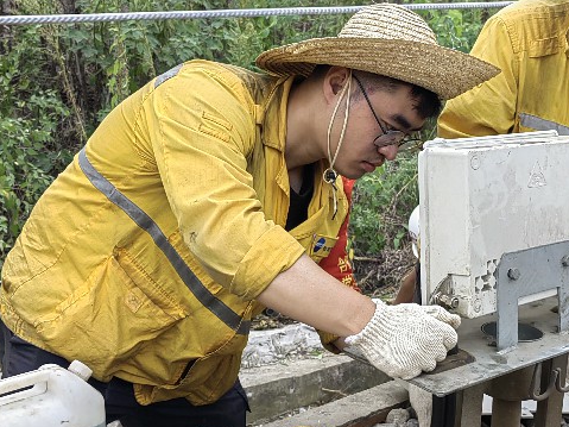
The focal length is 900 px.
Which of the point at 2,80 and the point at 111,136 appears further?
the point at 2,80

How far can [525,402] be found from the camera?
9.77 ft

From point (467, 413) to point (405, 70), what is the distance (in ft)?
2.80

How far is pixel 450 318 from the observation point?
6.41 ft

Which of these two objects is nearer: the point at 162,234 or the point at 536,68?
the point at 162,234

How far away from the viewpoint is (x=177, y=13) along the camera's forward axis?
346 centimetres

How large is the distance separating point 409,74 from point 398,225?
2.82 meters

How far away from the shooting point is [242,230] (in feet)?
6.38

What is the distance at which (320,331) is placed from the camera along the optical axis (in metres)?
2.09

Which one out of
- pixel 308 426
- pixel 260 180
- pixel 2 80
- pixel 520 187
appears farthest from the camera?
pixel 2 80

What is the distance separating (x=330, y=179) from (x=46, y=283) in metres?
0.81

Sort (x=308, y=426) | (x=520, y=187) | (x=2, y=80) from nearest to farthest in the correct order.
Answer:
(x=520, y=187), (x=308, y=426), (x=2, y=80)

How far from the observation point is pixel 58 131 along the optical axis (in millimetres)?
4607

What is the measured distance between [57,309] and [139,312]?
8.9 inches

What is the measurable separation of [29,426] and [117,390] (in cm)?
61

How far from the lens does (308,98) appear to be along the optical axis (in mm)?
2346

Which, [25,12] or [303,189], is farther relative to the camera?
[25,12]

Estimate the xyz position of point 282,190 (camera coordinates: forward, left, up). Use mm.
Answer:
(2375, 5, 60)

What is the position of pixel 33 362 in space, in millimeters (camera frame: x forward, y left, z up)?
(2502, 681, -405)

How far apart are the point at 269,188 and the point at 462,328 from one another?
24.3 inches

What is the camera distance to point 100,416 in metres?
2.25

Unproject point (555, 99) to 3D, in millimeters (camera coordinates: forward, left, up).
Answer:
(2920, -895, 377)

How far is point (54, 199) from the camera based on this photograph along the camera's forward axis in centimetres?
247
